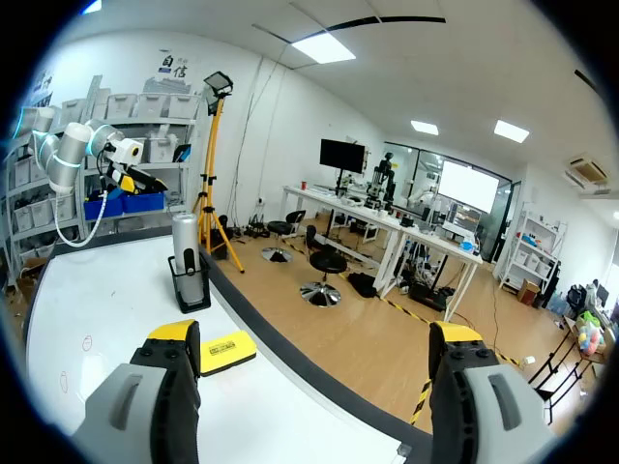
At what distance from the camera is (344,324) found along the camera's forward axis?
58.79 inches

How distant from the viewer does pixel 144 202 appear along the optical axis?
4.329 feet

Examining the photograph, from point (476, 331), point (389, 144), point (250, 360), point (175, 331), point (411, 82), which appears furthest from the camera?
point (389, 144)

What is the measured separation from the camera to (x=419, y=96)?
2.417 m

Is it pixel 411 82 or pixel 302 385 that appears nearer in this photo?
pixel 302 385

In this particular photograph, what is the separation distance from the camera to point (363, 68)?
210.2cm

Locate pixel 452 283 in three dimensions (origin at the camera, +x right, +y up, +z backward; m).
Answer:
(2.104, -0.719, -2.551)

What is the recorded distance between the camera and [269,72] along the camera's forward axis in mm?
2172

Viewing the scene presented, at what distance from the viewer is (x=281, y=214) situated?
282.6 centimetres

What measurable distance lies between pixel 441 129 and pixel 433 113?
789 mm

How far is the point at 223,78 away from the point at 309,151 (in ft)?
7.705

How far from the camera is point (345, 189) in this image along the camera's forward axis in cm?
307.4

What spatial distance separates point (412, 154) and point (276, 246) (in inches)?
187.02

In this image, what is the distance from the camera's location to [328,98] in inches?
126.39

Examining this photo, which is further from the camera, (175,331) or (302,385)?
(302,385)

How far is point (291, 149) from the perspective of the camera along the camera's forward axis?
3067 mm

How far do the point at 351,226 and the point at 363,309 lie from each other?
7.767 ft

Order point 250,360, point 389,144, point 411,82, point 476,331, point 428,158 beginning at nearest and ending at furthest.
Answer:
point 250,360 < point 476,331 < point 411,82 < point 428,158 < point 389,144

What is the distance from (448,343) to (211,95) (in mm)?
2369

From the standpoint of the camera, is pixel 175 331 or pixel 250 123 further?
pixel 250 123

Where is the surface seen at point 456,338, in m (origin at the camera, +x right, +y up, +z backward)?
(0.062, -0.045, -0.066)

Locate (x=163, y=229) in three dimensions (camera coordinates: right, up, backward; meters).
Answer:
(-0.600, 0.029, -0.651)

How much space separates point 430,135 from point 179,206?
5.411 m
